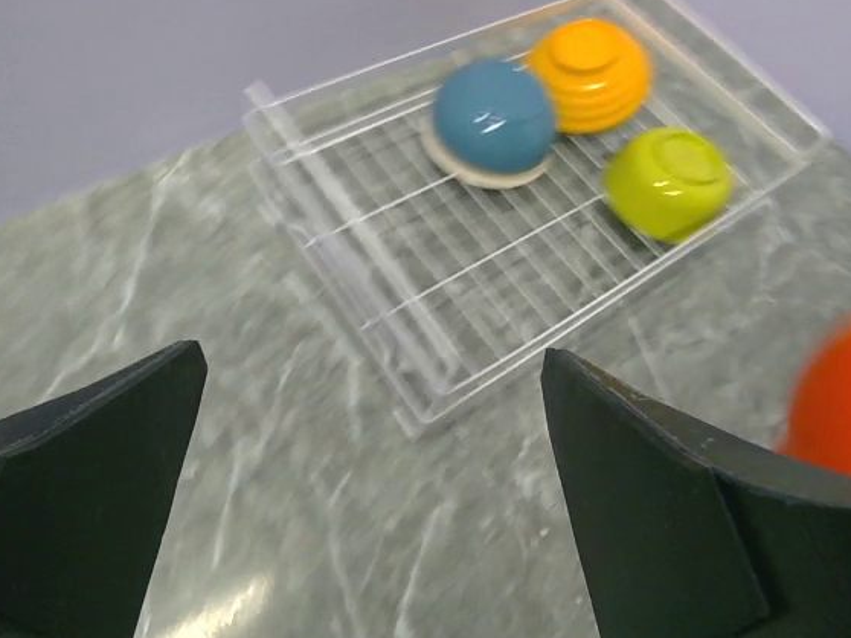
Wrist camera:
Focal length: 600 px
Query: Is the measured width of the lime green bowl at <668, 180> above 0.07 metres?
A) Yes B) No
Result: A)
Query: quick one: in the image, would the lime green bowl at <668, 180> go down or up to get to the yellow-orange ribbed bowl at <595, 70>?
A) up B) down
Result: A)
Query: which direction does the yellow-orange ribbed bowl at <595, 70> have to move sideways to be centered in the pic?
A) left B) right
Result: A)
